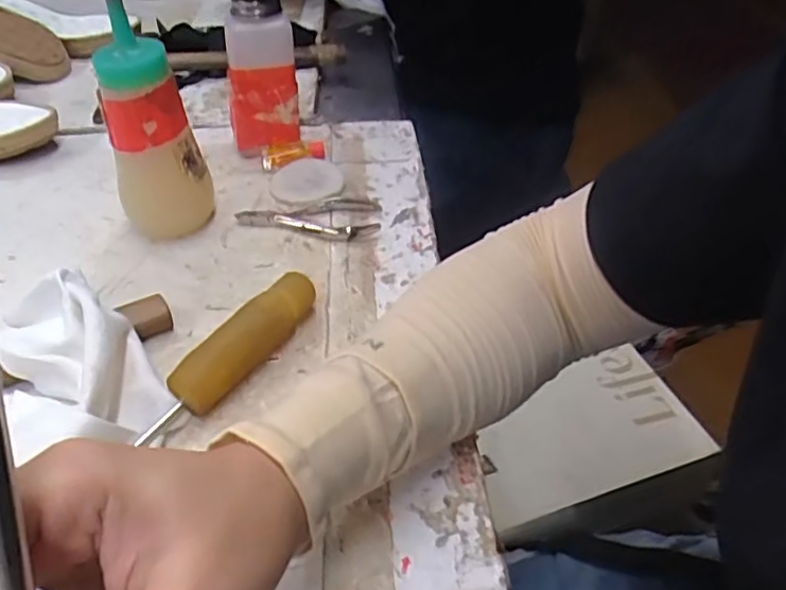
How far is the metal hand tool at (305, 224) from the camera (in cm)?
46.4
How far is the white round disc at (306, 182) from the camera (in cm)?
50.0
